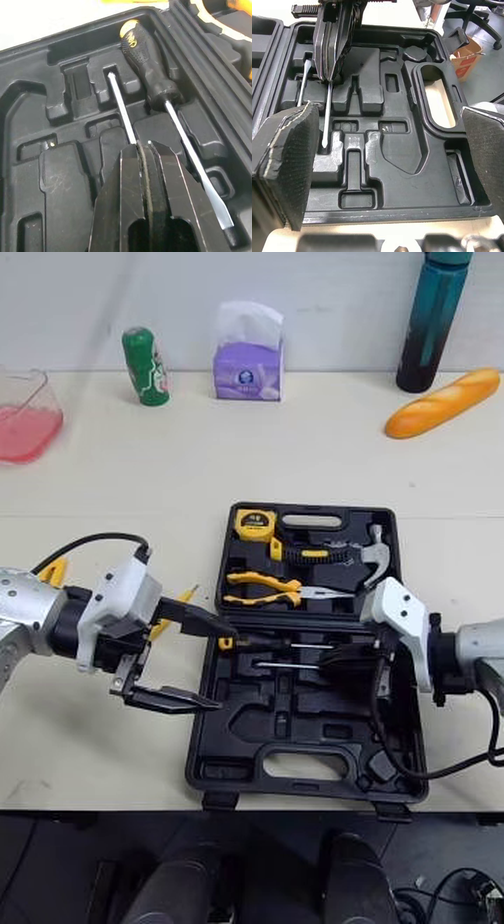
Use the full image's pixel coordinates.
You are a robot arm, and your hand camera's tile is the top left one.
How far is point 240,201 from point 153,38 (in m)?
0.122

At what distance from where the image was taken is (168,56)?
0.142m

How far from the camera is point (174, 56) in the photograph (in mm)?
138

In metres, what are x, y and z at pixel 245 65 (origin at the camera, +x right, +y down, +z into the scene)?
(0.074, -0.038, 0.125)

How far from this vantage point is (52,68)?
0.157 m

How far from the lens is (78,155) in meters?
0.117

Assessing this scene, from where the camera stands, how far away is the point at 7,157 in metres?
0.137

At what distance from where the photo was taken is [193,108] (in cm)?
11.8

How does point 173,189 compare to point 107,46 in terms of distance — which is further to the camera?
point 107,46

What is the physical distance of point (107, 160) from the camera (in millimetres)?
113

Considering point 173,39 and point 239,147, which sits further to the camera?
point 173,39

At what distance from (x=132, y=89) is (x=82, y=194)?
0.241 feet

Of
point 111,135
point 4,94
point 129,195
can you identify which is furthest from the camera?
point 4,94

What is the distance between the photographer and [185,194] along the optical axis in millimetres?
63

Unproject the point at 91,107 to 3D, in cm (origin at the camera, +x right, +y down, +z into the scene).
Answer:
(-2.4, -1.3, 14.6)

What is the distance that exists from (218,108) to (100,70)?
0.085 metres

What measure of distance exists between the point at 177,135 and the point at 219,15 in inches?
5.27
